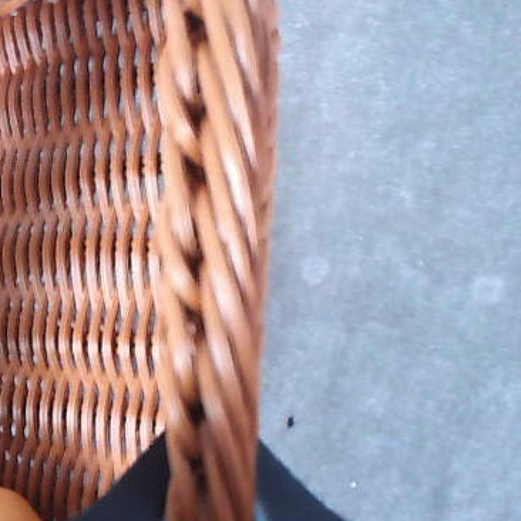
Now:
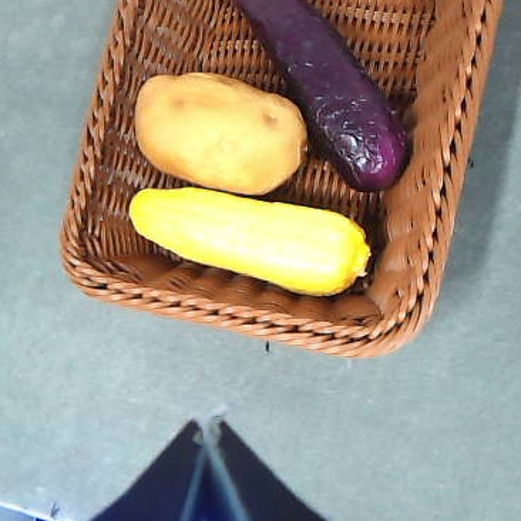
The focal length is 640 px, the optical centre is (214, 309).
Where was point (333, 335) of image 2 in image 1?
out of view
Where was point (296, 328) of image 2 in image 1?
out of view
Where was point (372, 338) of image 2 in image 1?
out of view
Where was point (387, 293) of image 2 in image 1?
out of view
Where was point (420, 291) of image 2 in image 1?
out of view
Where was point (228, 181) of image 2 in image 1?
out of view
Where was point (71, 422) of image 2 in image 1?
out of view
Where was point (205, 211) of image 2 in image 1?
out of view
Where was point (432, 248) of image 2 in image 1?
out of view
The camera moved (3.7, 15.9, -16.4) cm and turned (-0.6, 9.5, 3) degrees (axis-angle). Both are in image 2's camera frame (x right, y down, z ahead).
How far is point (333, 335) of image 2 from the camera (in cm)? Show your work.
Same point in image 1: out of view, so can't triangulate
Depth by eye ≈ 29.5 cm
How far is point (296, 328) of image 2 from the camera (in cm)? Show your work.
Same point in image 1: out of view, so can't triangulate
Depth by eye ≈ 30.0 cm
